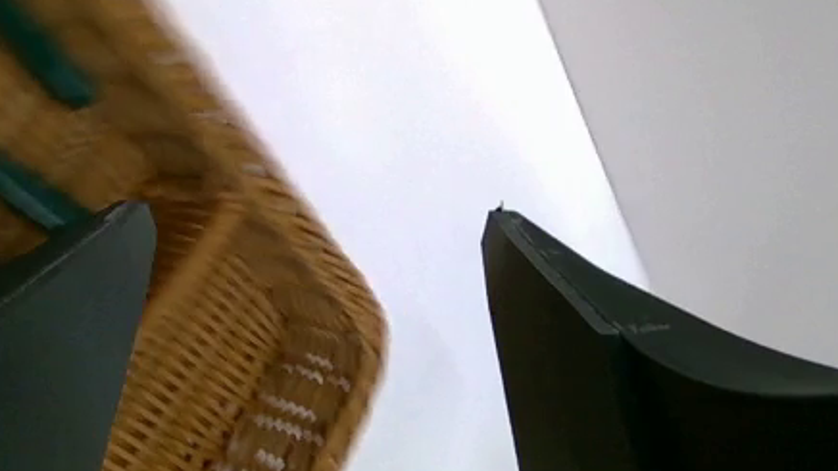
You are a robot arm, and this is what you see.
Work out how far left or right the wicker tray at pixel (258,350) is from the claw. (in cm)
3 centimetres to the left.
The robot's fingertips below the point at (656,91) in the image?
Yes.
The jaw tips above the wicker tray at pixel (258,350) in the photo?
Yes.
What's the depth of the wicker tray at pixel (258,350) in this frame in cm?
Approx. 35 centimetres.
